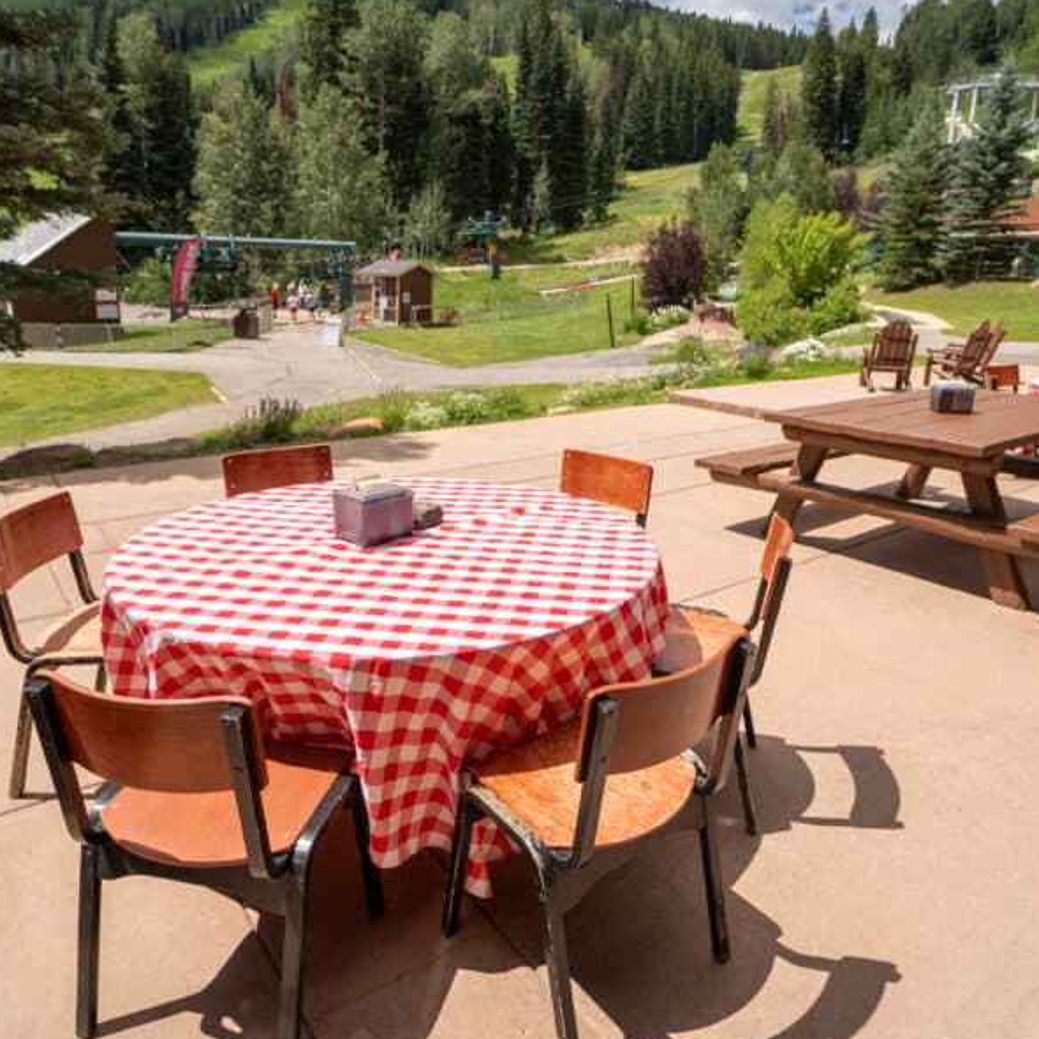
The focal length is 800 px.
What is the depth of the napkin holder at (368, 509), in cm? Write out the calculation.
Endpoints: (332, 513), (414, 513)
Actual size: about 25.3 cm
Size in the image = 414 - 332 = 82 px
Distance = focal length * actual size / size in the image = 800 * 25.3 / 82 = 246.8 cm
